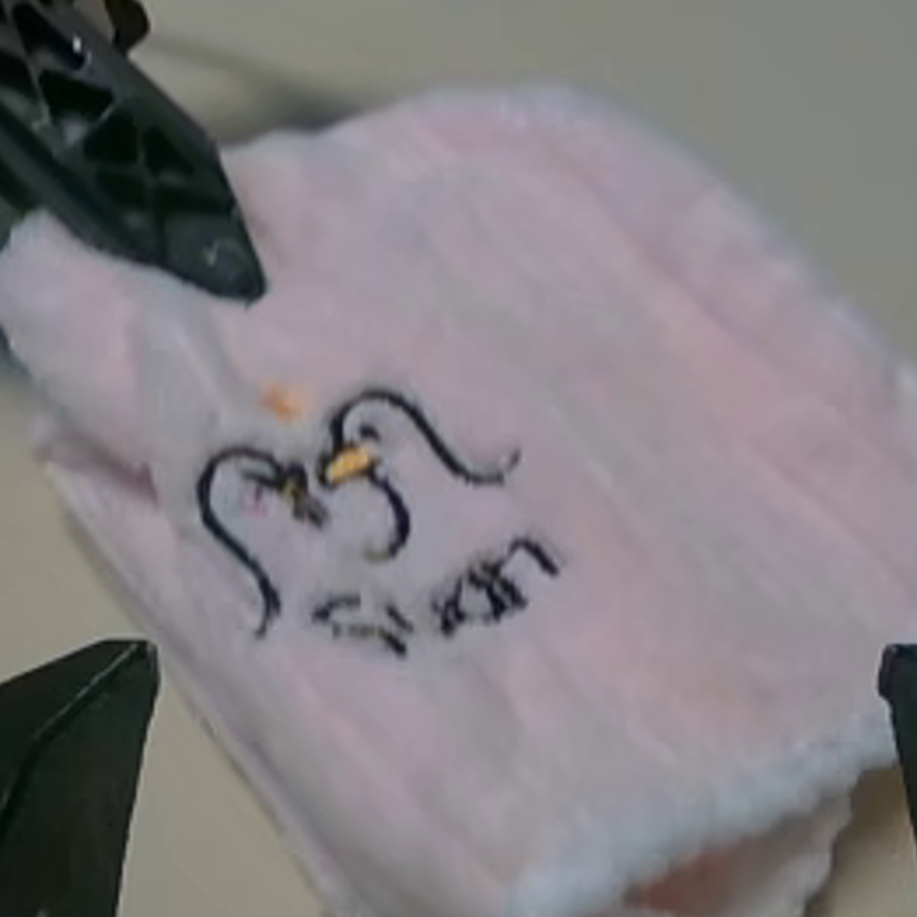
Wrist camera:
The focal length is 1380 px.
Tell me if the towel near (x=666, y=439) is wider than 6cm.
Yes
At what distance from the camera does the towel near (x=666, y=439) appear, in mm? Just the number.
238
